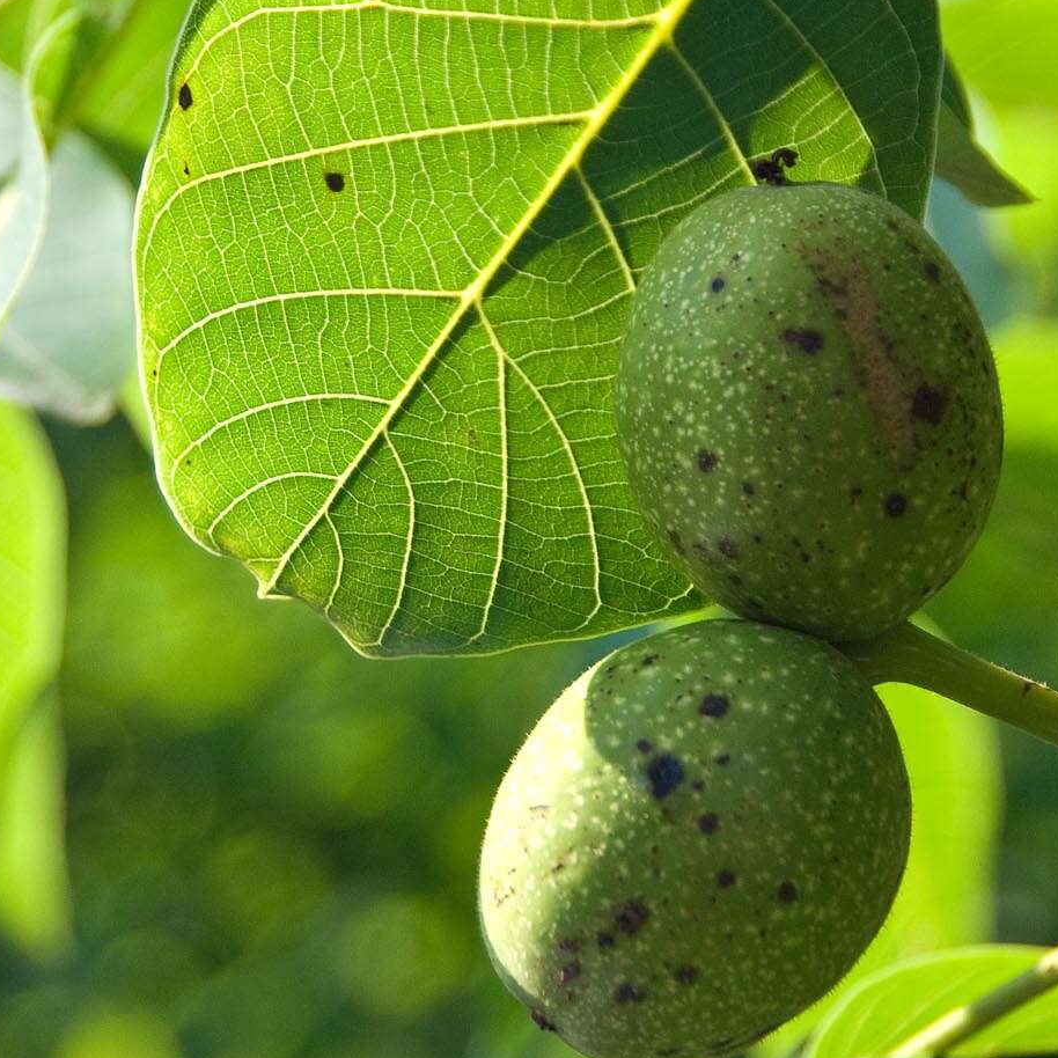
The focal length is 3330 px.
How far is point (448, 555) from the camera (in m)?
0.362
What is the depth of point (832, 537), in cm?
33.3
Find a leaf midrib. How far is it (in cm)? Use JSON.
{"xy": [599, 114], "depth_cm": 36.0}
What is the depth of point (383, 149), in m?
0.354
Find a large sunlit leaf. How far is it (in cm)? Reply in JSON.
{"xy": [520, 125], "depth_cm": 35.8}
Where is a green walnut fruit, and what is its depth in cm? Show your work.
Pixel: (812, 408)
Endpoints: (761, 185), (858, 634)
Span in pixels = √((858 − 761)² + (634 − 185)²) = 459 px
Real span ≈ 4.6 cm
Depth = focal length × real span / span in pixels = 3330 × 4.6 / 459 = 33.4 cm
